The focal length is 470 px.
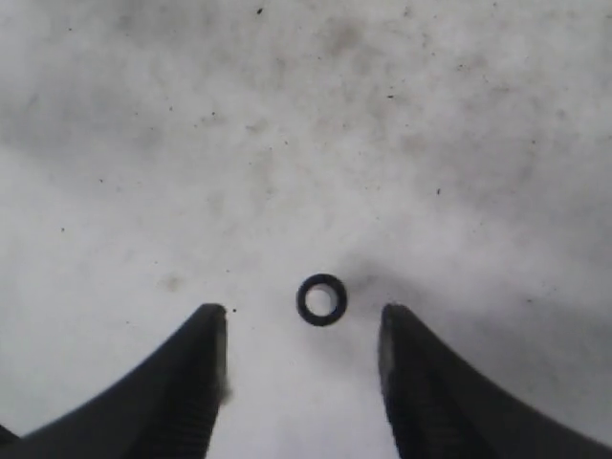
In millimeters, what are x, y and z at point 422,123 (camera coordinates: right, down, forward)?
(48, -35, 196)

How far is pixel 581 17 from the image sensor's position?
18.0cm

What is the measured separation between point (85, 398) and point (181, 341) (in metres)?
0.190

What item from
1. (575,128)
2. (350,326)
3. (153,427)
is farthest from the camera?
(350,326)

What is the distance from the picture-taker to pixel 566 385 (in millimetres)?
186

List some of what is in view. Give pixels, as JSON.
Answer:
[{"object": "small black ring", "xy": [322, 298]}]

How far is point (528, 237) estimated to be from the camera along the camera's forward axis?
0.187 metres

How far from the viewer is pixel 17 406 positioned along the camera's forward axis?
10.10 inches

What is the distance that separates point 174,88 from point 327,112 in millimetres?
76

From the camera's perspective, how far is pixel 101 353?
24.1cm

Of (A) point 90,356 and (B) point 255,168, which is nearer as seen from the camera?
(B) point 255,168

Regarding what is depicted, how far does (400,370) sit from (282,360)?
0.124 metres

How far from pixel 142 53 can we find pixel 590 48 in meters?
0.194

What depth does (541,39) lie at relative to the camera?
18.4 cm

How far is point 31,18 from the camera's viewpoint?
24.5 centimetres

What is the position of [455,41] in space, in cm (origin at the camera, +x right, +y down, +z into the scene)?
(6.0, -6.8, 19.2)

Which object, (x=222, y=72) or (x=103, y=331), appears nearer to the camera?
(x=222, y=72)

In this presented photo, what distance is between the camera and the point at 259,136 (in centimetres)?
21.5
